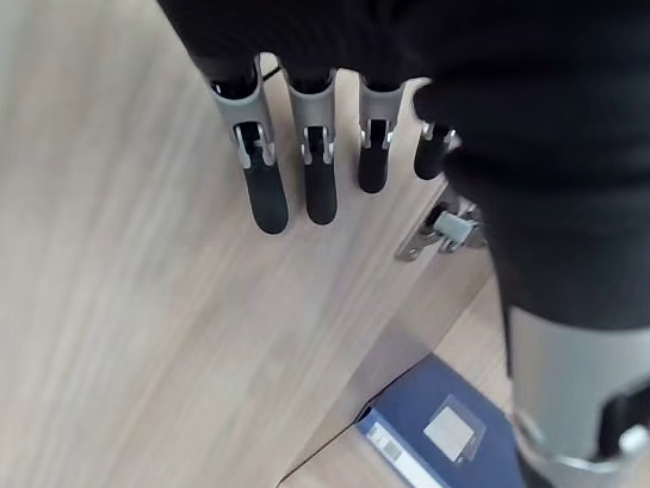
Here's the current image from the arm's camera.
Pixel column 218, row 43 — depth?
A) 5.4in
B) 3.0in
B
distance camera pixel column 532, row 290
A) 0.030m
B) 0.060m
B
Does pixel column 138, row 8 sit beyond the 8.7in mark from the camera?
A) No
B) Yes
A
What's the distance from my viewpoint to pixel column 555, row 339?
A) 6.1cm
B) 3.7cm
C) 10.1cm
A
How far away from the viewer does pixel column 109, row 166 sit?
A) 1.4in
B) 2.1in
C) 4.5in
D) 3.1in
C
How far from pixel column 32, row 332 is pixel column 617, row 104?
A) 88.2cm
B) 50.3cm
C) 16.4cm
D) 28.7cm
C
